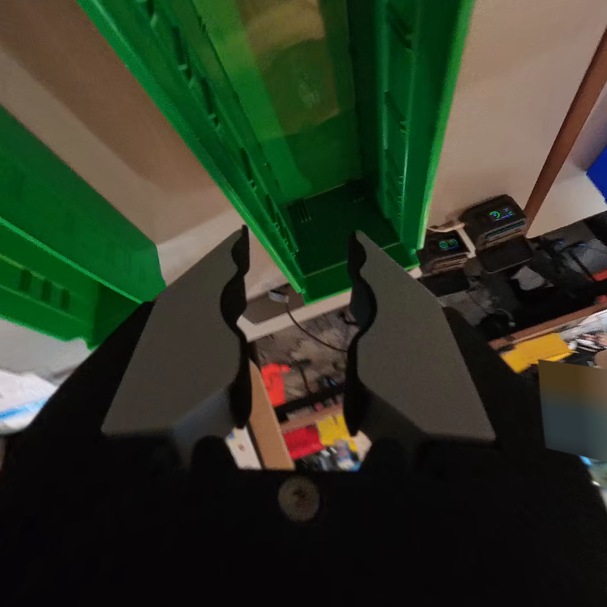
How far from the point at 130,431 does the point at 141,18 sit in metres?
0.126

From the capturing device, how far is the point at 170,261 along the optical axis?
1.459 feet

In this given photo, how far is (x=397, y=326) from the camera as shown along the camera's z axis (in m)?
0.087

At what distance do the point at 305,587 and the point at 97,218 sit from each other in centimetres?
33.9

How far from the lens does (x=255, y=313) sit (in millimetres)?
649

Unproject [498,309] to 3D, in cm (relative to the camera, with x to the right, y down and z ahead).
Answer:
(93.6, 1.0, 167.8)

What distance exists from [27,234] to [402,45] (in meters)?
0.250

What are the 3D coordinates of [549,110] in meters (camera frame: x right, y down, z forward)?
(0.285, -0.227, 0.374)

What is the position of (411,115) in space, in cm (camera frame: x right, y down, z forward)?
(5.5, -9.8, 16.6)

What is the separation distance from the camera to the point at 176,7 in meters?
0.135

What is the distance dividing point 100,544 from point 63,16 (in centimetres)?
28.9

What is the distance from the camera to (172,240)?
0.408 meters

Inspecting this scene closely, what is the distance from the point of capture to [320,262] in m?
0.313

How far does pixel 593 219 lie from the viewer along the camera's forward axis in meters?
1.972

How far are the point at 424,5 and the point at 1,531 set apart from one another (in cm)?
18.2

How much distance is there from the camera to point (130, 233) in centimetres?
35.3

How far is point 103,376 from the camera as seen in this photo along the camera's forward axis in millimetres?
74

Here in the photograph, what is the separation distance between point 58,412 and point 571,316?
189.2cm
